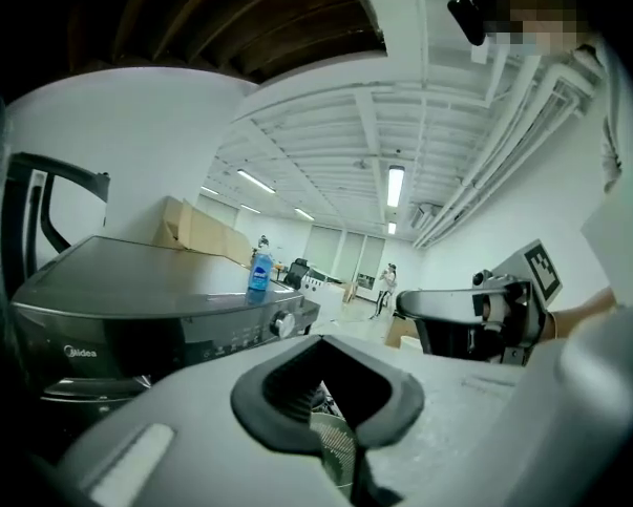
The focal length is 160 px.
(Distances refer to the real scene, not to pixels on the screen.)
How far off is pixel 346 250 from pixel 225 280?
453.6 centimetres

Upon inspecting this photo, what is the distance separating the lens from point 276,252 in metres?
5.124

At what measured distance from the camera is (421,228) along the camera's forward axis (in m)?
3.480

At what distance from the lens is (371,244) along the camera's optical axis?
4.644m

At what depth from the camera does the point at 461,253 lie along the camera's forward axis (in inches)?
78.56

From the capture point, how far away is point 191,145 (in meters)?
0.923

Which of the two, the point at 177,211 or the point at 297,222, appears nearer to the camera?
the point at 177,211

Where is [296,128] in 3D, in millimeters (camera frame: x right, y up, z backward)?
(-271, 1682, -1799)

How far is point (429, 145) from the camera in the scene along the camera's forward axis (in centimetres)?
136.3

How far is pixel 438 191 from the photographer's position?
2106 millimetres

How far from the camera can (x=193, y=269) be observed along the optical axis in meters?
0.356

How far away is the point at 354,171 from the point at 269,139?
1.467 m

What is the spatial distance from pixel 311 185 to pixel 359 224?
201.0 cm

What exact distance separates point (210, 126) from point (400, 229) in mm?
4642

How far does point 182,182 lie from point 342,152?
2.039m

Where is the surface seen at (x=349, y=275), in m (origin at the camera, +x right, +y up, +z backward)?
(0.969, -0.658, -4.605)

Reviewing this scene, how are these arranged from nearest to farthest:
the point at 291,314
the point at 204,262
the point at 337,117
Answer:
the point at 291,314
the point at 204,262
the point at 337,117

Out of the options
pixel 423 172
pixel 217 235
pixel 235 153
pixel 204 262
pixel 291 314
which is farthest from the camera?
pixel 235 153

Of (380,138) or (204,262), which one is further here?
(380,138)

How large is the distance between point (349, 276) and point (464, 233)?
314.4cm

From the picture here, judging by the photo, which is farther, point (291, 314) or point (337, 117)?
point (337, 117)

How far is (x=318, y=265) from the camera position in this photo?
4860 mm

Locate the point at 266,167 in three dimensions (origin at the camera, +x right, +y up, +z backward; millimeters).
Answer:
(-1060, 1816, -3016)
